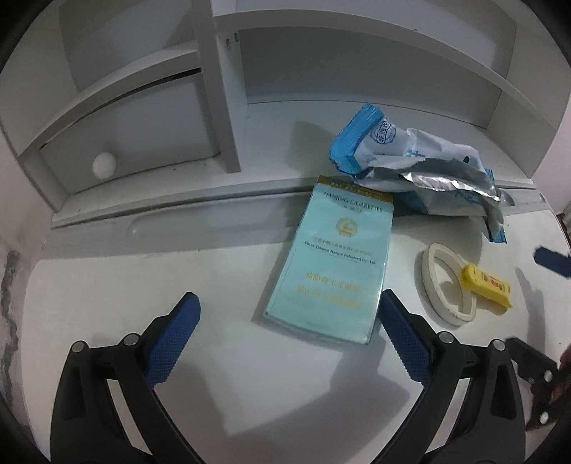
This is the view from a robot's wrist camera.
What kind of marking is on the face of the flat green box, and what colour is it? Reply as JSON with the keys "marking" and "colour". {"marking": "printed text and a small emblem", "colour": "gold"}
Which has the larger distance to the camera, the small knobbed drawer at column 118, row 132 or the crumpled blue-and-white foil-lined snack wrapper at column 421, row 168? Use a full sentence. Measured from the camera, the farther of the small knobbed drawer at column 118, row 132 and the crumpled blue-and-white foil-lined snack wrapper at column 421, row 168 is the small knobbed drawer.
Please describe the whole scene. A few small items lie on a pale surface in front of a white shelf-like unit, including a green box, a crumpled packet and a white ring-shaped object with a yellow piece beside it. Dark gripper fingers with rounded, knobbly parts reach in from the lower edge and the right side.
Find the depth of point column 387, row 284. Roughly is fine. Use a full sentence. Seen from the camera, point column 387, row 284 lies at a depth of 12 cm.
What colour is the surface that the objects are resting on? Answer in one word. White
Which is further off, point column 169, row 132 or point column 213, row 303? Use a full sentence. Comparing point column 213, row 303 and point column 169, row 132, the more distant object is point column 169, row 132.
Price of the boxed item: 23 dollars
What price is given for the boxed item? The boxed item is priced at 23 dollars.
